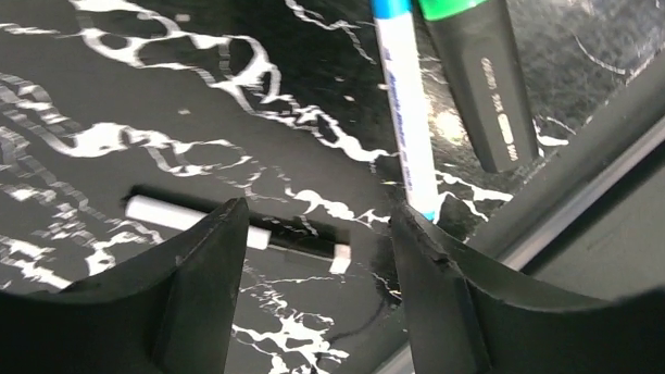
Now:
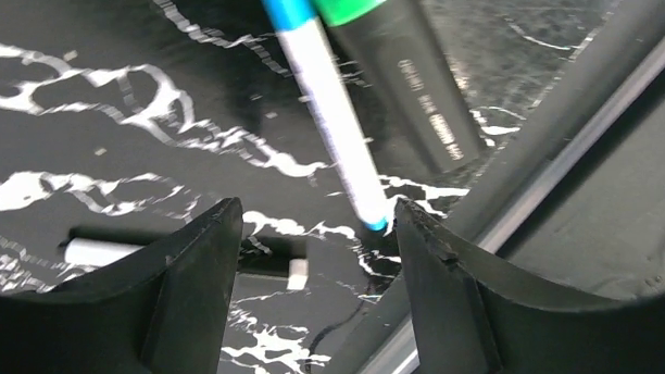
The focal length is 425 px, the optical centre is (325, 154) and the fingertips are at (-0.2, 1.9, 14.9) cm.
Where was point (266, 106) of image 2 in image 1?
[347, 89]
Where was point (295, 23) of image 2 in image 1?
[394, 13]
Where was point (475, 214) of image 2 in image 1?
[511, 224]
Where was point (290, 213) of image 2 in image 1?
[344, 197]
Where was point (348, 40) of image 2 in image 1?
[436, 36]
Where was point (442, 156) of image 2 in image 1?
[501, 155]
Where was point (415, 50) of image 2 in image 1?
[495, 52]
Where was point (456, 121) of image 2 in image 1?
[518, 124]
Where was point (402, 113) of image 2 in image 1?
[473, 109]
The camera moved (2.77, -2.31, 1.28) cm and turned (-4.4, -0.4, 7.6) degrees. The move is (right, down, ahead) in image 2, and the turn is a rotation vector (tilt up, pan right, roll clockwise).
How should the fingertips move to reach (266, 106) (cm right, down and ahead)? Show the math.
In image 1: (347, 89)
Lens distortion: small
Corrected for the turn = (347, 89) rotated by (4.4, 0.4, -7.6) degrees = (339, 53)
Parallax in x = 339 - 266 = 73 px
Pixels from centre = 339 - 325 = 14 px
Depth = (focal length * move right - pixels from centre * move ahead) / parallax = (425 * 2.77 - 14 * 1.28) / 73 = (1177.25 - 17.92) / 73 = 1159.33 / 73 = 15.9 cm
Right of the camera = (x - centre x) * depth / focal length = (266 - 325) * 15.9 / 425 = -2.2 cm
Down from the camera = (y - centre y) * depth / focal length = (106 - 154) * 15.9 / 425 = -1.8 cm
Offset = (right, down, depth) - fingertips = (-2.2, -1.8, 15.9) - (-0.2, 1.9, 14.9) = (-2.0, -3.7, 1.0) cm
Between the fingers? no
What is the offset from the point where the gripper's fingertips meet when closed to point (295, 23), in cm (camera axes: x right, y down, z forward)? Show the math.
In image 1: (394, 13)
Lens distortion: small
Corrected for the turn = (394, 13) rotated by (4.4, 0.4, -7.6) degrees = (377, -33)
Parallax in x = 377 - 295 = 82 px
Pixels from centre = 377 - 325 = 52 px
Depth = (focal length * move right - pixels from centre * move ahead) / parallax = (425 * 2.77 - 52 * 1.28) / 82 = (1177.25 - 66.56) / 82 = 1110.69 / 82 = 13.5 cm
Right of the camera = (x - centre x) * depth / focal length = (295 - 325) * 13.5 / 425 = -1.0 cm
Down from the camera = (y - centre y) * depth / focal length = (23 - 154) * 13.5 / 425 = -4.2 cm
Offset = (right, down, depth) - fingertips = (-1.0, -4.2, 13.5) - (-0.2, 1.9, 14.9) = (-0.8, -6.1, -1.4) cm
Between the fingers? no
